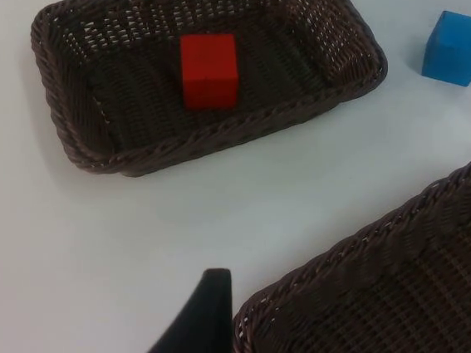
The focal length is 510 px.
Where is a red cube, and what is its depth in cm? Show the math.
Pixel: (210, 71)
Endpoints: (208, 34), (211, 108)
Apparent size = sqrt((211 - 208)^2 + (108 - 34)^2) = 74 px
Physical size ≈ 6.8 cm
Distance from the camera = focal length * physical size / apparent size = 510 * 6.8 / 74 = 46.9 cm
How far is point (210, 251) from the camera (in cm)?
43.9
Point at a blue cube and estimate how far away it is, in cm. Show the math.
Pixel: (456, 47)
Endpoints: (448, 82), (465, 15)
Apparent size = sqrt((465 - 448)^2 + (82 - 15)^2) = 69 px
Physical size ≈ 6.9 cm
Distance from the camera = focal length * physical size / apparent size = 510 * 6.9 / 69 = 51.0 cm
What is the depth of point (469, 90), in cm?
54.0
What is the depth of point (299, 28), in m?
0.54
